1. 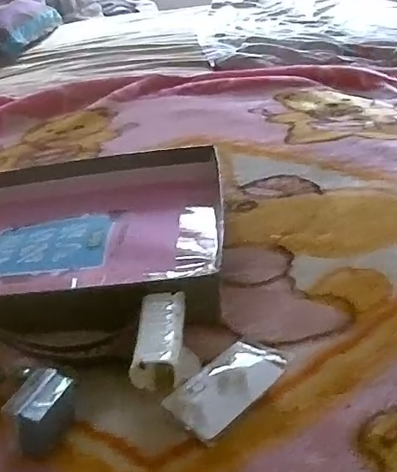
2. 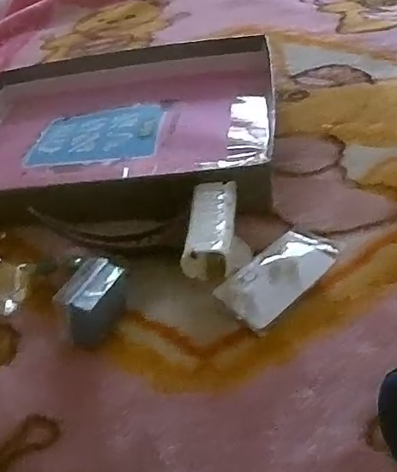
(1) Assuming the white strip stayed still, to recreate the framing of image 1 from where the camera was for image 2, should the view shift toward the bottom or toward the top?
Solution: toward the top
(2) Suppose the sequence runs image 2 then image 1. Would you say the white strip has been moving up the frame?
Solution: no
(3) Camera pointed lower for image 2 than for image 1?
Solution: yes
